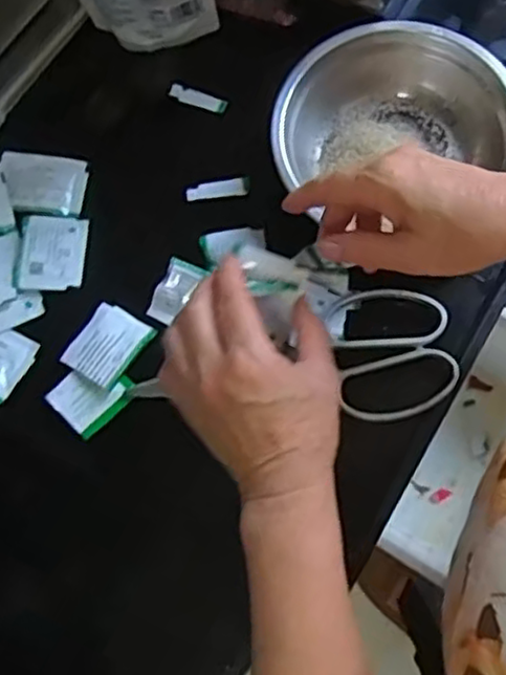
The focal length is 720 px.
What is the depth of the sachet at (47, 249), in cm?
54.7
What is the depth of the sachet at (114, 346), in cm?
51.9
